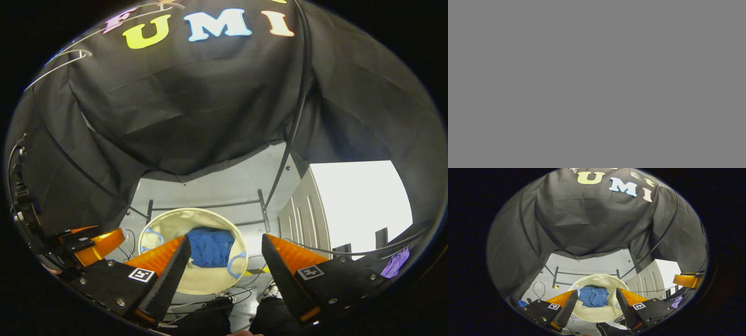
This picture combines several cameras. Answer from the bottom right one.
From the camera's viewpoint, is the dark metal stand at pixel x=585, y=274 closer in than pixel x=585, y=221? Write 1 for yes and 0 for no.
0
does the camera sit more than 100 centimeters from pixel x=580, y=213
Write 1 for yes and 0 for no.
0
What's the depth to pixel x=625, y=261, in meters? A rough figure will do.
About 1.37 meters.
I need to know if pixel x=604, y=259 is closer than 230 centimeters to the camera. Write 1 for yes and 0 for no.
1
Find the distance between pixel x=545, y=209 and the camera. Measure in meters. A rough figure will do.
About 0.58 meters.
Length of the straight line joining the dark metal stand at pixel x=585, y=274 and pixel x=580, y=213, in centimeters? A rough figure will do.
About 90 centimeters.
